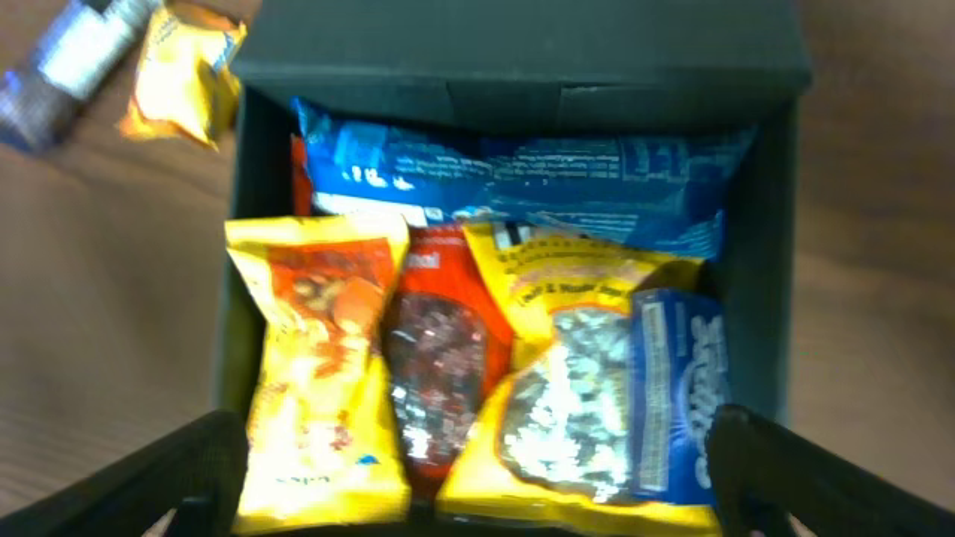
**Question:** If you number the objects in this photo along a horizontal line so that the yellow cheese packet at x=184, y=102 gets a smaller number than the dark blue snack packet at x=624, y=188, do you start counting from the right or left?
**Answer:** left

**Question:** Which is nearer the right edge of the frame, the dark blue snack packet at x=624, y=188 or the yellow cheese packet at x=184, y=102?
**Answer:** the dark blue snack packet

